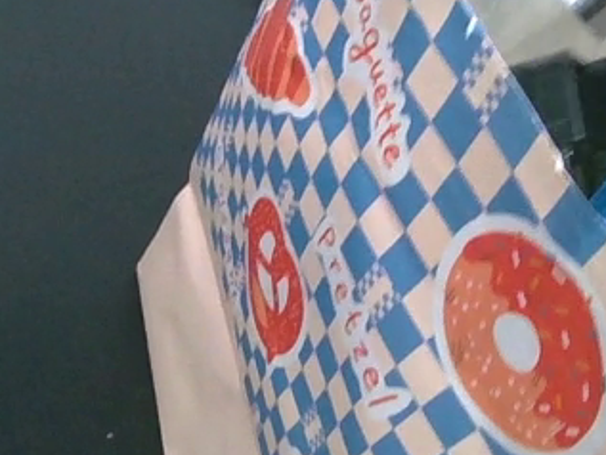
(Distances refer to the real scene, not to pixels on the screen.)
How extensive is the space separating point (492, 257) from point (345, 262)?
5.1 centimetres

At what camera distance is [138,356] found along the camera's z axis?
379 mm

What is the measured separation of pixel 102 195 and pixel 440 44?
11.84 inches

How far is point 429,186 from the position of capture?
0.17 m

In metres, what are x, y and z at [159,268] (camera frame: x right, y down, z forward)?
(-0.072, 0.021, 0.382)

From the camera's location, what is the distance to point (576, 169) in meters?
0.16

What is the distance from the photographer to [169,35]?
0.54 m

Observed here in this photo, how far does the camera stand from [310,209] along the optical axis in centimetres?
21.0

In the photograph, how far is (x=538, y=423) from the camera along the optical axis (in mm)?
142

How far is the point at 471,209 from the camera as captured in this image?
15.7 cm

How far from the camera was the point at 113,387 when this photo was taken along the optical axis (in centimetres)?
36.2

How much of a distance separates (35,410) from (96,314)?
62 mm

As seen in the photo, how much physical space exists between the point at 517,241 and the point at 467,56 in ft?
0.13

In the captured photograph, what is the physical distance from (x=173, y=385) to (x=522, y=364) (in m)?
0.24

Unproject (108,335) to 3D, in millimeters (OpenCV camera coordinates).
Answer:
(-98, 55, 378)

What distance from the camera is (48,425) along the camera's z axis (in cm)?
33.6

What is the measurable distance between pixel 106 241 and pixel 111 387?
0.284 ft

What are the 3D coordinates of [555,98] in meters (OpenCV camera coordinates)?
(0.053, -0.027, 0.161)
